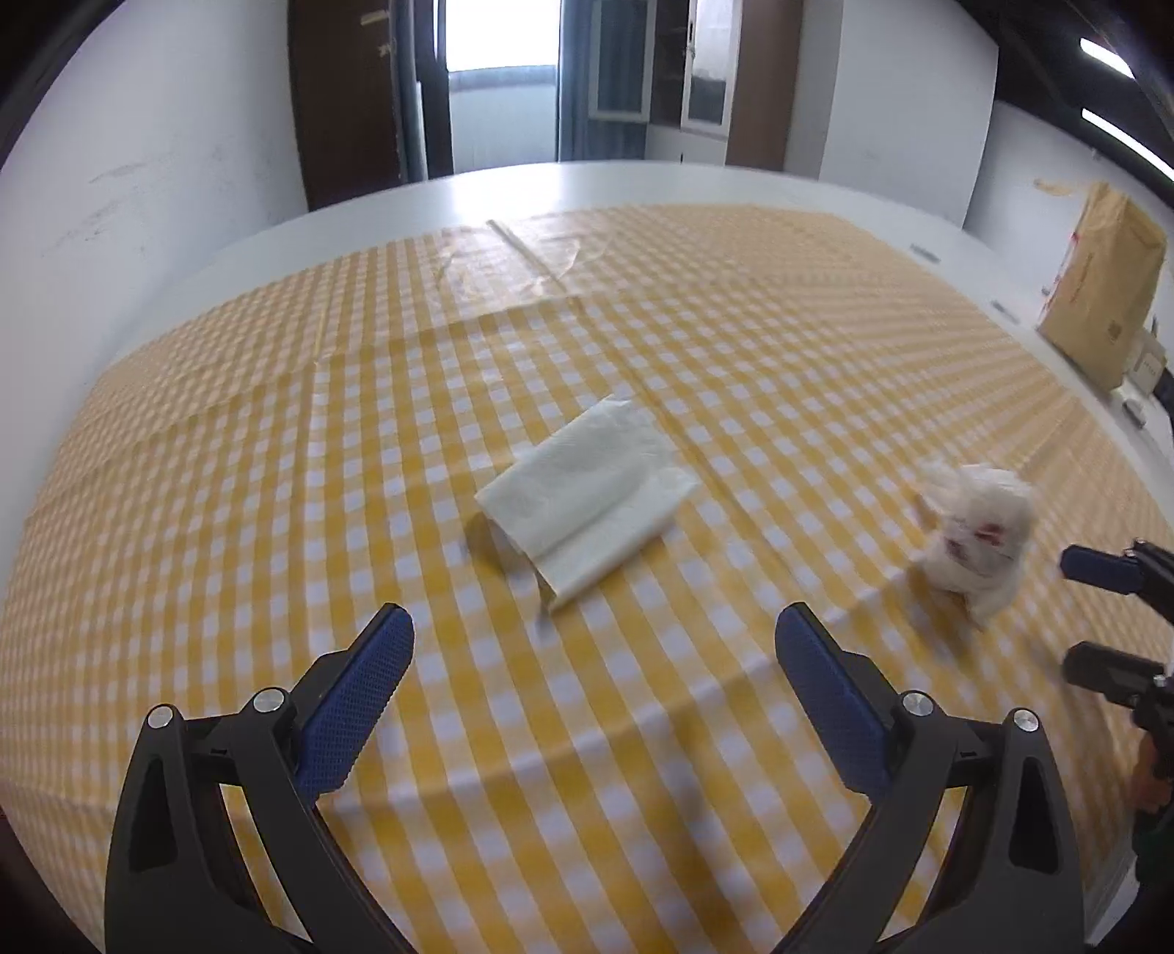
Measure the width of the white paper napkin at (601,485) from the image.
about 7.8 cm

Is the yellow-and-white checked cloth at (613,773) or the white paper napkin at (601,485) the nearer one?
the yellow-and-white checked cloth

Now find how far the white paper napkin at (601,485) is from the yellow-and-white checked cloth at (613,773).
about 10.7 cm

